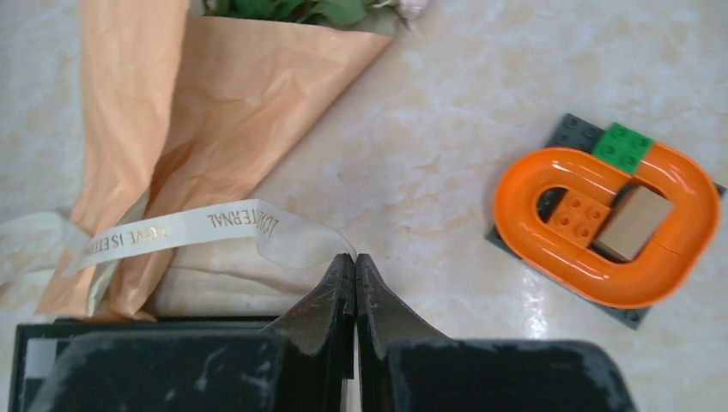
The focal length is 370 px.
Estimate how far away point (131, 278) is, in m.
0.34
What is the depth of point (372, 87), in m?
0.36
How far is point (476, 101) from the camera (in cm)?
33.9
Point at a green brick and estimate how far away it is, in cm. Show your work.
Position in the image: (622, 146)
Edges: (613, 166), (631, 130)
Span in the image = √((631 - 613)² + (166 - 130)²) = 40 px
True span ≈ 3.1 cm
Depth = focal length · true span / span in the image = 370 · 3.1 / 40 = 28.7 cm
